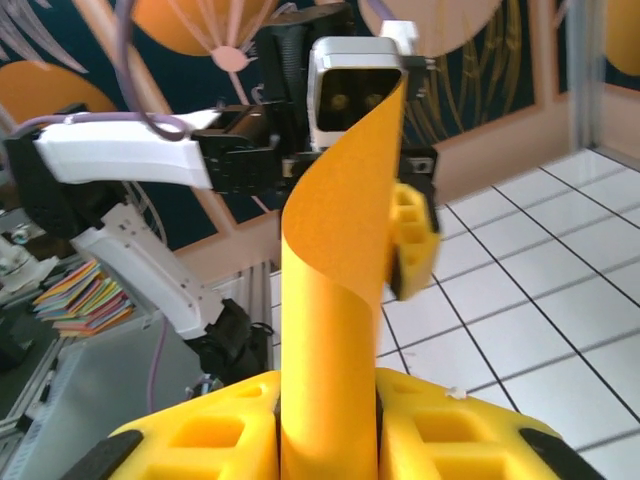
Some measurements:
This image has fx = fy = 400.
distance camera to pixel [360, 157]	8 cm
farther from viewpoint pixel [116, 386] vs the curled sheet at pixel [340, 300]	pixel [116, 386]
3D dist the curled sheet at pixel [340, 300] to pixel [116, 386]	83 cm
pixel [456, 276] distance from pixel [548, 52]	47 cm
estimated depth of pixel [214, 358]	55 cm
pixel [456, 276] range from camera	65 cm
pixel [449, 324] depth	58 cm
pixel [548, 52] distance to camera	73 cm
